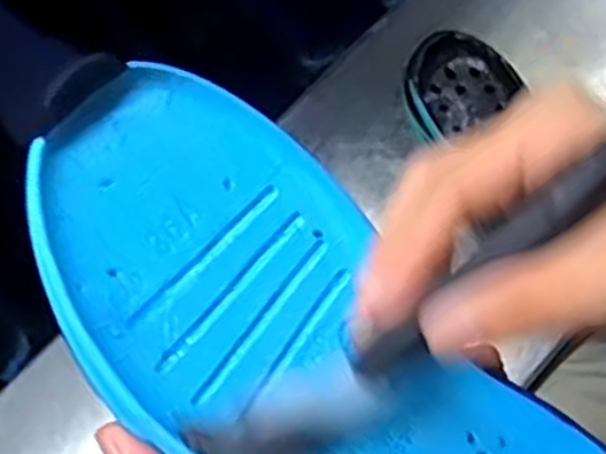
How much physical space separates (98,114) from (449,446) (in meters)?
0.147

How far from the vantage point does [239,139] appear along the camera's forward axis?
283mm

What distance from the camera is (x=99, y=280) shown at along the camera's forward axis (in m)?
0.265

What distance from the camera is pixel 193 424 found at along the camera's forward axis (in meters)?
0.267

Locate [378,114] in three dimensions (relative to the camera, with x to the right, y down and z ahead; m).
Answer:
(0.051, -0.075, 0.610)

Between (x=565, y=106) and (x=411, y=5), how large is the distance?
1.410 feet

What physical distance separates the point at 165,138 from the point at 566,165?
0.117 meters

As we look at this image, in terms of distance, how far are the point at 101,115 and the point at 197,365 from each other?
76 mm

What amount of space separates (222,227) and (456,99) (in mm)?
333

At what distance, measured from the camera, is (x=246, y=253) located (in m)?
0.285

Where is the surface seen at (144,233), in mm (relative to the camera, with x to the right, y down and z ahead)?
(-44, 2, 272)

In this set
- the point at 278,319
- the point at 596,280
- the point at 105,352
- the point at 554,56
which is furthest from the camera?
the point at 554,56

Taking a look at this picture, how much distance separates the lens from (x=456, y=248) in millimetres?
232

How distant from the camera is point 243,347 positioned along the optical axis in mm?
279

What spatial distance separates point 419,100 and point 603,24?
0.150 meters

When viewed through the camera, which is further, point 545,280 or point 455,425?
point 455,425

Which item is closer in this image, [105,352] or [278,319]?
[105,352]

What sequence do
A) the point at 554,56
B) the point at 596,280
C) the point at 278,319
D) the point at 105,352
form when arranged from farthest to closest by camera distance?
the point at 554,56
the point at 278,319
the point at 105,352
the point at 596,280

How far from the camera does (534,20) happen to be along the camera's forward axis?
61.7cm

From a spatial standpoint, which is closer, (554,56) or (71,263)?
(71,263)

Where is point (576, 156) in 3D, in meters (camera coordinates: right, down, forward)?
(0.070, -0.018, 0.227)

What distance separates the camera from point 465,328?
0.757 ft

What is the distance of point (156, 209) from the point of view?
27.4 centimetres
